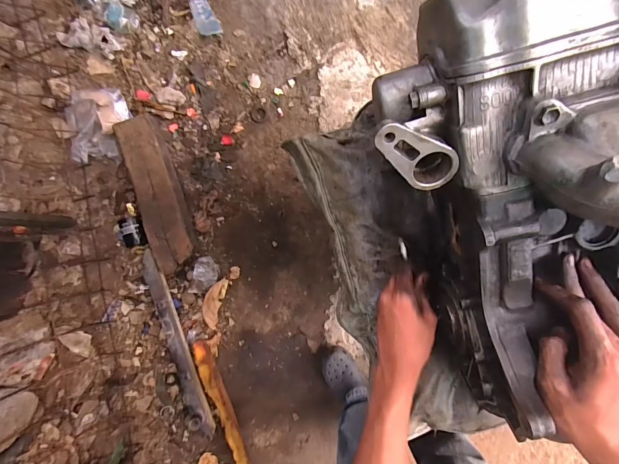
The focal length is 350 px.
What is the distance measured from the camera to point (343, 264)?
0.528 meters

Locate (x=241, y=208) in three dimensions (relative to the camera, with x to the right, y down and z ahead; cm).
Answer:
(-21.6, -7.4, 108.7)

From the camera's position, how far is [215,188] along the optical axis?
1082 mm

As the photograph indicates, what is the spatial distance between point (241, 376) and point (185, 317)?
245mm

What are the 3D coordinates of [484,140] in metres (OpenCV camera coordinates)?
(0.134, -0.071, 0.267)

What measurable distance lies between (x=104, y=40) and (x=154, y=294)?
0.768 m

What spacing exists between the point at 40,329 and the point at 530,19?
106.8 centimetres

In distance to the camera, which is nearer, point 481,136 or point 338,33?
point 481,136

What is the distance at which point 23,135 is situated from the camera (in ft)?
3.040

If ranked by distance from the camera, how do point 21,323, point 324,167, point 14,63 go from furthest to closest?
point 14,63 → point 21,323 → point 324,167

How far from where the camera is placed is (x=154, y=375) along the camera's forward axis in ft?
3.283

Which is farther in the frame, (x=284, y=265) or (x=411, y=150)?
(x=284, y=265)

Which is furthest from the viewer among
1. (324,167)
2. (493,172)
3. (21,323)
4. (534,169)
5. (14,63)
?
(14,63)

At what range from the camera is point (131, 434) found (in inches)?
37.63

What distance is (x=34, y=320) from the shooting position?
0.832m

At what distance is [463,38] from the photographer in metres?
0.249

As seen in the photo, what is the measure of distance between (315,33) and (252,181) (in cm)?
51.0

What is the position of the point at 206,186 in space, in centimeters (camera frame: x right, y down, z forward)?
(-32.2, -14.1, 107.8)

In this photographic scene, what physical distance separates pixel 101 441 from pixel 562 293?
111.7cm

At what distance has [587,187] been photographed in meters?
0.216

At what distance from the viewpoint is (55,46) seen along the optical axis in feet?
3.272

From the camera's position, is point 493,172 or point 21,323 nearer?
point 493,172

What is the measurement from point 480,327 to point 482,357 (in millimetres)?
30
